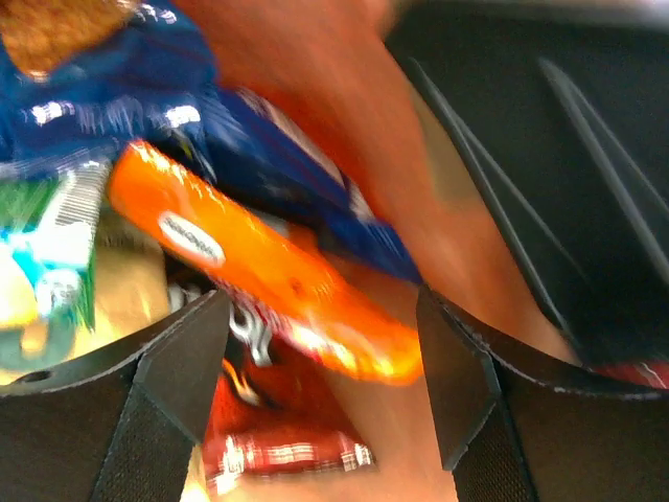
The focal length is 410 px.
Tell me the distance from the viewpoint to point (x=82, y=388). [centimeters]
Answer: 7.5
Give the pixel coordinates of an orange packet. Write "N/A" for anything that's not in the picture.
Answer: (x=262, y=276)
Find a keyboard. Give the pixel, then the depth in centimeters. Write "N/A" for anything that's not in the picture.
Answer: N/A
